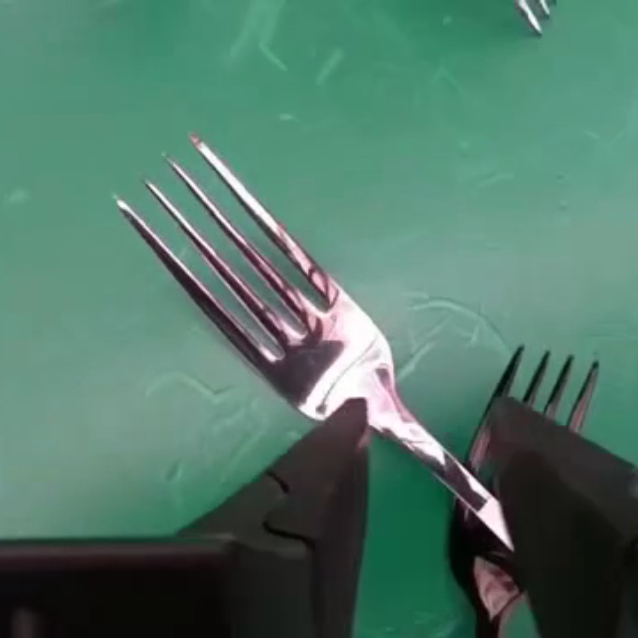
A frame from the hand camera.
[request] fingertips—the silver fork at (x=256, y=266) distance? Roughly is fine. Tell me briefly.
[reply] 2 in.
